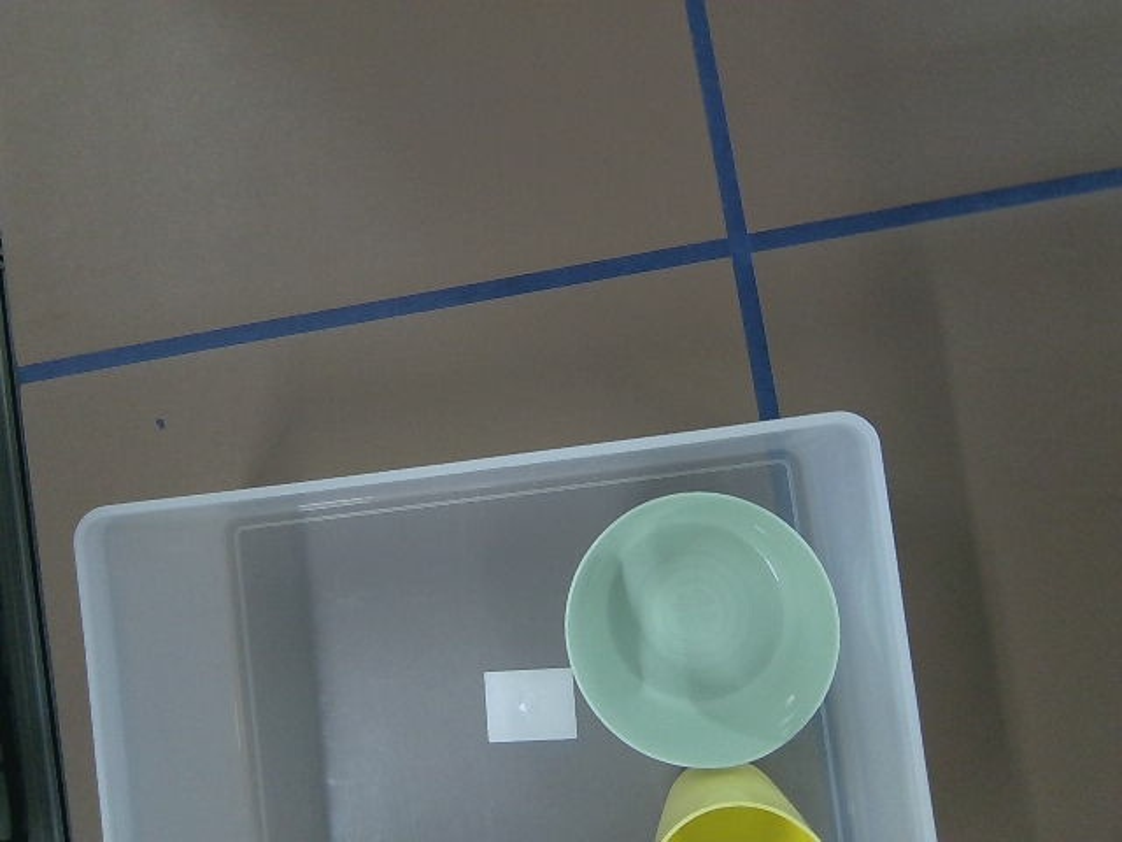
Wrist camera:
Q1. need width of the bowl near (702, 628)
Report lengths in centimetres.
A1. That'd be about 12.2 centimetres.

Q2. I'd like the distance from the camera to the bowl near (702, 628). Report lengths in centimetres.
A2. About 40.1 centimetres.

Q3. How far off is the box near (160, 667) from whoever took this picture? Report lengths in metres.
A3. I'd estimate 0.423 metres.

